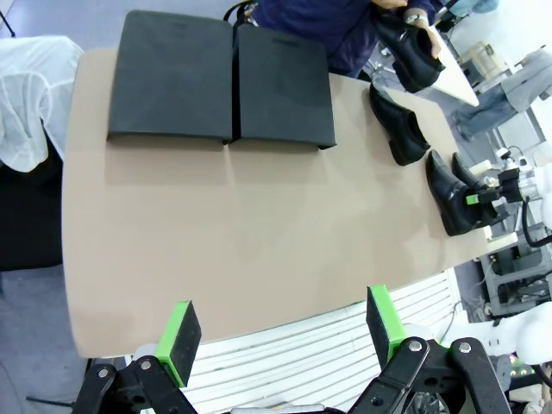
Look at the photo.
I want to know how far the point at (516,307) is from the camera.
[A] 205.9 cm
[B] 94.1 cm
[A]
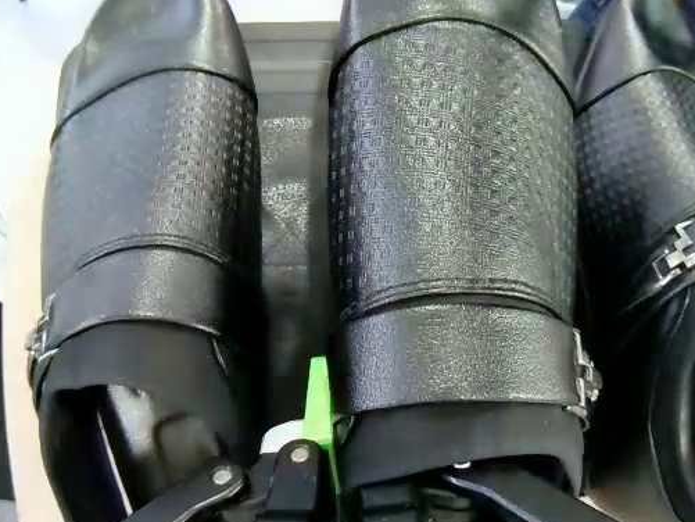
I want to know how far the point at (466,108) is from the camera.
[A] 5.8 cm
[B] 11.9 cm
[B]
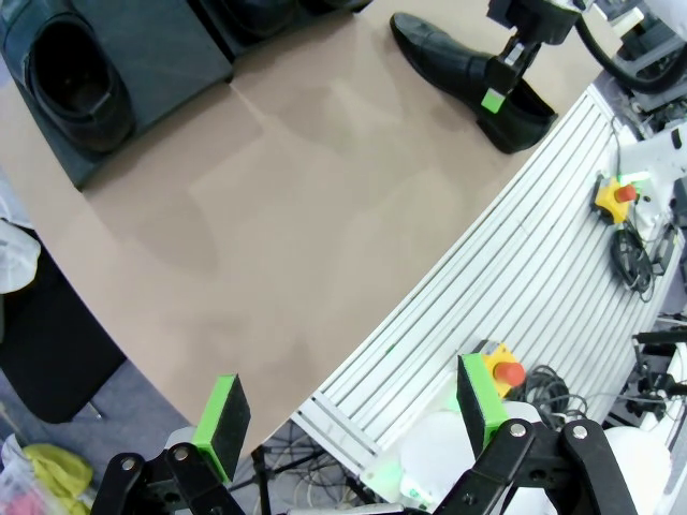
I want to know how far the point at (246,159) is from the camera.
[A] 43.5 cm
[B] 28.0 cm
[C] 105.0 cm
[D] 67.6 cm
[A]
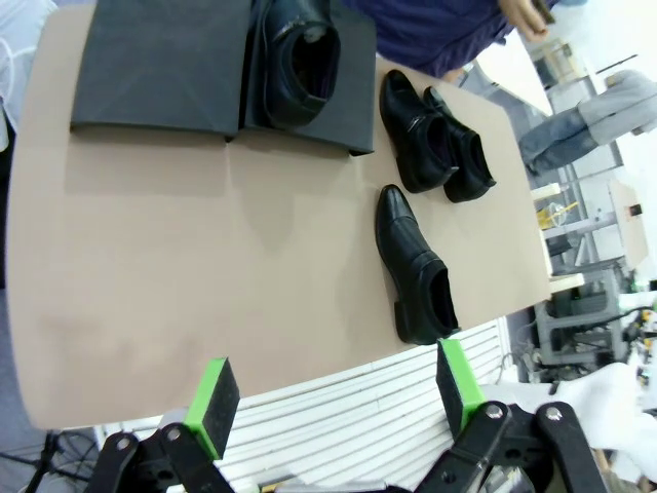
I want to know how far the point at (152,392) is from the camera.
[A] 9.3 cm
[B] 19.0 cm
[C] 38.5 cm
[C]
